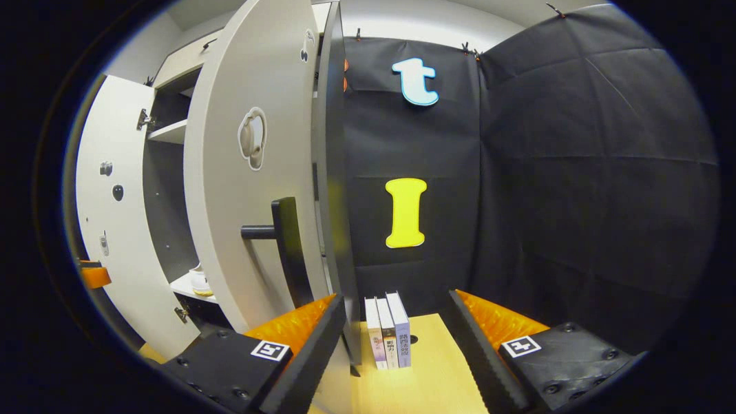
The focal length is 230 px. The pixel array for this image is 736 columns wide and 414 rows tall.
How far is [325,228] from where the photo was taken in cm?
34.1

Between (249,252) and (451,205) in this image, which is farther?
(451,205)

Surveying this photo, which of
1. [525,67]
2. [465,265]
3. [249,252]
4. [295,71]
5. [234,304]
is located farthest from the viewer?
[465,265]

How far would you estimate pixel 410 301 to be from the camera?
912 mm

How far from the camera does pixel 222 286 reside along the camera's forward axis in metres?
0.097

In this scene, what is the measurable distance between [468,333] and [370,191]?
0.764m

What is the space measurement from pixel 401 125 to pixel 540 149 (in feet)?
1.798

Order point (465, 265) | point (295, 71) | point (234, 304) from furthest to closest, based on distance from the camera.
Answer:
1. point (465, 265)
2. point (295, 71)
3. point (234, 304)

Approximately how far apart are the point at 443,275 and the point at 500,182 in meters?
0.528

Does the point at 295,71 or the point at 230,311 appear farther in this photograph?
the point at 295,71

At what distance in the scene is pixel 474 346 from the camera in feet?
0.252

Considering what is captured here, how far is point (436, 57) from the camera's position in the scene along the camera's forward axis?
2.687ft

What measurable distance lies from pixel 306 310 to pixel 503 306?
3.044ft

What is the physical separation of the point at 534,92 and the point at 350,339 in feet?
3.401

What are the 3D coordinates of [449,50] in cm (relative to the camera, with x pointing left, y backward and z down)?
(-40.1, -81.6, -92.8)

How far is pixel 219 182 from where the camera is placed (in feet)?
0.339

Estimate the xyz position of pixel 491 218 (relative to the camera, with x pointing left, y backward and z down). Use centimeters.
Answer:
(-51.8, -82.8, 6.2)

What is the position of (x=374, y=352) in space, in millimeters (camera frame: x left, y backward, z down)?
(-2, -472, 443)

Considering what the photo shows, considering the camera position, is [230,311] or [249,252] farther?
[249,252]

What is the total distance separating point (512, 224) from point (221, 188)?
0.879m

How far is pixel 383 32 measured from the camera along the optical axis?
2.604 ft

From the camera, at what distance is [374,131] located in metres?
0.822

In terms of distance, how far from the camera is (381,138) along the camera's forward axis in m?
0.827
